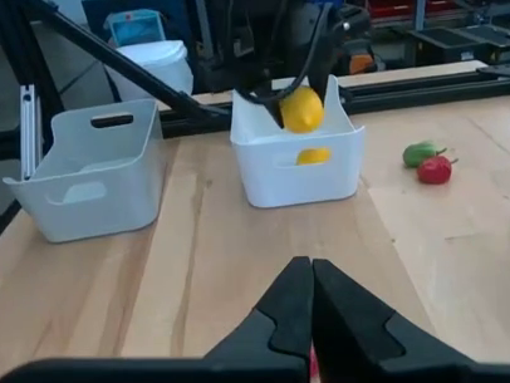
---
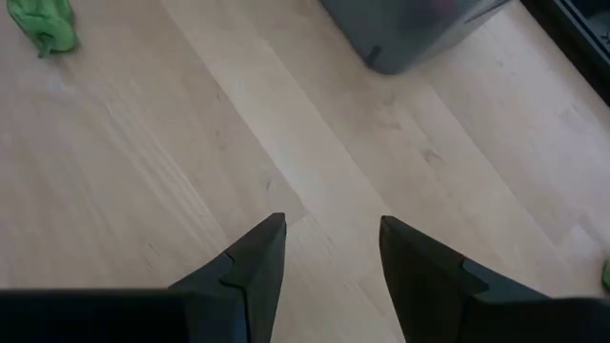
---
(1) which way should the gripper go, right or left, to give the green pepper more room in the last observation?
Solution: right
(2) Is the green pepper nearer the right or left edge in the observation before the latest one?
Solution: right
